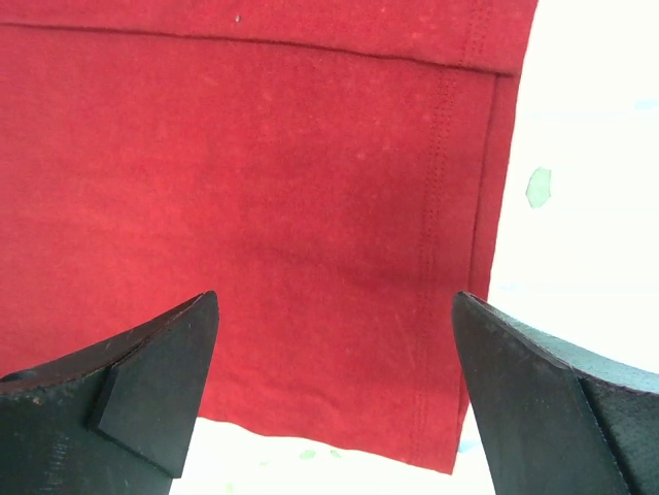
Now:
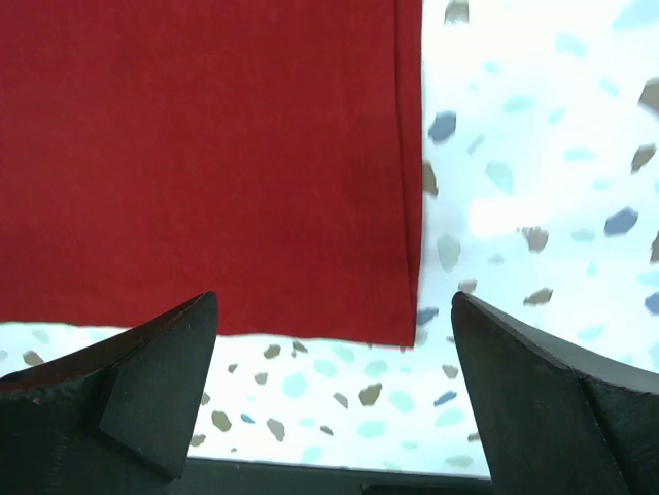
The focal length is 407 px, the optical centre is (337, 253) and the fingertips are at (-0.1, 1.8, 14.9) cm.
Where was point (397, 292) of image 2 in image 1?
[444, 421]
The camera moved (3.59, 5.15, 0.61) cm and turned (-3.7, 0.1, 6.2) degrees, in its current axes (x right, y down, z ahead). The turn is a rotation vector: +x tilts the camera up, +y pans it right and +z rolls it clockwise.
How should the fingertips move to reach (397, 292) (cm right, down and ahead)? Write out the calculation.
Same point in image 1: (444, 421)
Lens distortion: small
Corrected for the turn = (444, 421) rotated by (3.7, -0.1, -6.2) degrees = (456, 379)
Parallax in y = 379 − 292 = 87 px
Pixels from centre = 379 − 253 = 126 px
Depth = (focal length × move down − pixels from centre × move ahead) / parallax = (407 × 5.15 − 126 × 0.61) / 87 = (2096.05 − 76.86) / 87 = 2019.19 / 87 = 23.2 cm
Right of the camera = (x − centre x) × depth / focal length = (397 − 337) × 23.2 / 407 = 3.4 cm
Down from the camera = (y − centre y) × depth / focal length = (292 − 253) × 23.2 / 407 = 2.2 cm
From the fingertips = (right, down, depth) − fingertips = (3.4, 2.2, 23.2) − (-0.1, 1.8, 14.9) = (3.5, 0.4, 8.3) cm
Would the fingertips close on that exact spot? no
